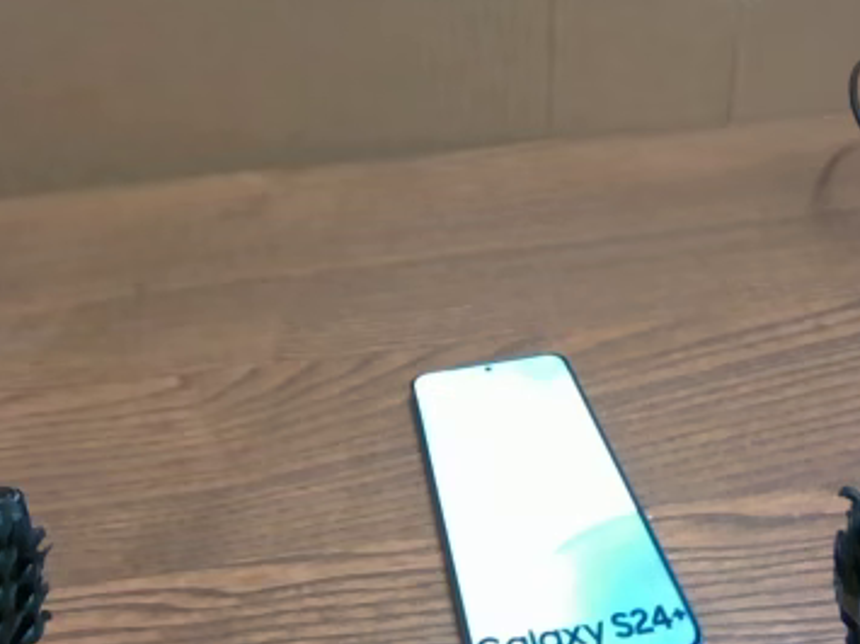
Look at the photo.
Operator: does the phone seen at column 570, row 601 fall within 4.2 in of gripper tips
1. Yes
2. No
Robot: 2
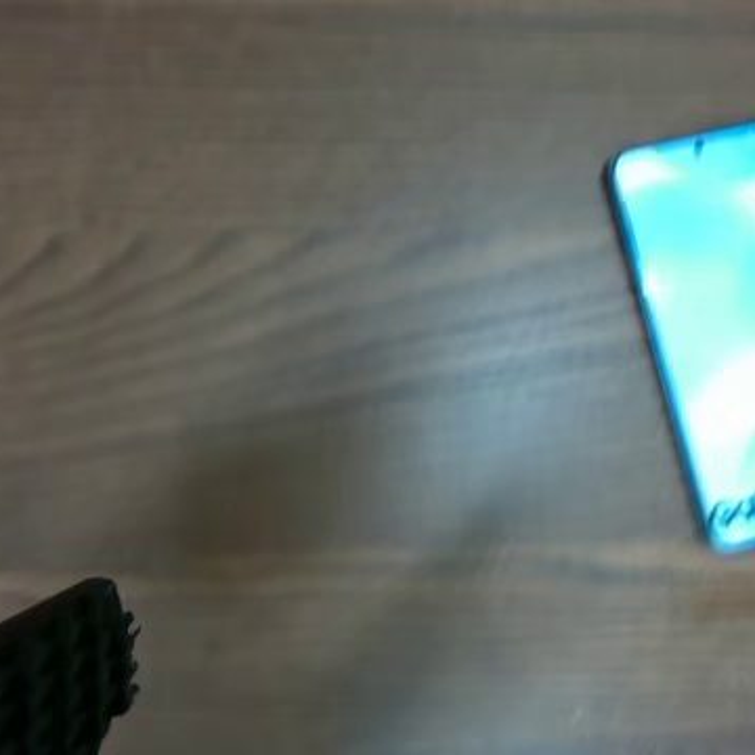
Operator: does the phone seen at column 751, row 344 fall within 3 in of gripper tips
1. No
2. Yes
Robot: 1
